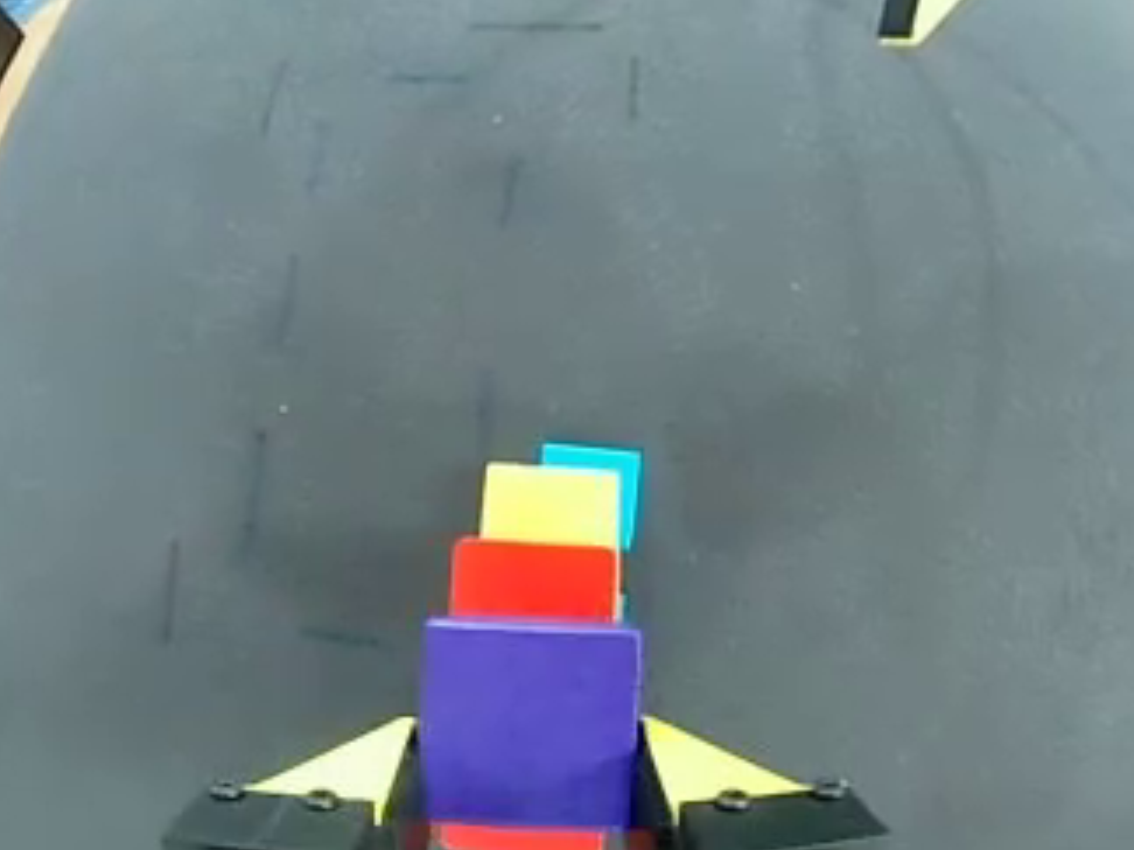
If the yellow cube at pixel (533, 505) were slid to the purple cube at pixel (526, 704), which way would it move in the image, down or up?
Down.
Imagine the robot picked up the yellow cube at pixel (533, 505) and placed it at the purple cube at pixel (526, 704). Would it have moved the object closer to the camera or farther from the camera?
Closer.
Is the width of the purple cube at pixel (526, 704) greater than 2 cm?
Yes.
